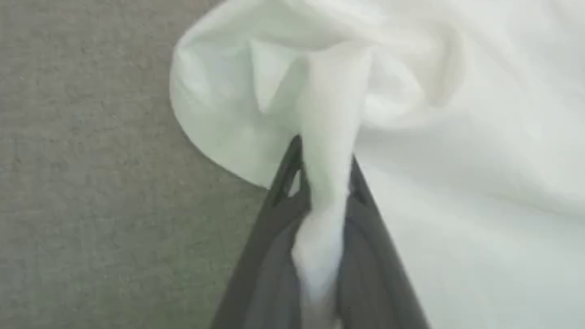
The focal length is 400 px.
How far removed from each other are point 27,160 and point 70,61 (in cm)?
4.2

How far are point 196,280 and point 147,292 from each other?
1.7 cm

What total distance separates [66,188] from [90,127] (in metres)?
0.02

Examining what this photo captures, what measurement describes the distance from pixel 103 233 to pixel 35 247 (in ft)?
0.08

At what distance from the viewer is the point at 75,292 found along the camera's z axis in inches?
5.59

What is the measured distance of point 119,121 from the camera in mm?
154

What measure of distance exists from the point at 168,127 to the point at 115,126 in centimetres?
2.0

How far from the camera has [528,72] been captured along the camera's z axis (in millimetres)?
176

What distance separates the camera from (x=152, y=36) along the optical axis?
0.16m

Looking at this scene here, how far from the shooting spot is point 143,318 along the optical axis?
0.14 metres

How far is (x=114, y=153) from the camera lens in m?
0.15

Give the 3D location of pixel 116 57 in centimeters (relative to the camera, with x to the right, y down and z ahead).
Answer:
(-7.2, -4.4, 16.0)

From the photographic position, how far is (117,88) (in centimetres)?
15.7

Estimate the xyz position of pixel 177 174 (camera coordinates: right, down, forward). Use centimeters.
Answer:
(-4.4, 0.3, 15.3)

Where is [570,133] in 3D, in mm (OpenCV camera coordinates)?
(129, -14, 178)

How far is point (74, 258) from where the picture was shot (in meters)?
0.14

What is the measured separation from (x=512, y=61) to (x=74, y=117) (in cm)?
18.8

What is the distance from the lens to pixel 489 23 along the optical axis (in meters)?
0.17
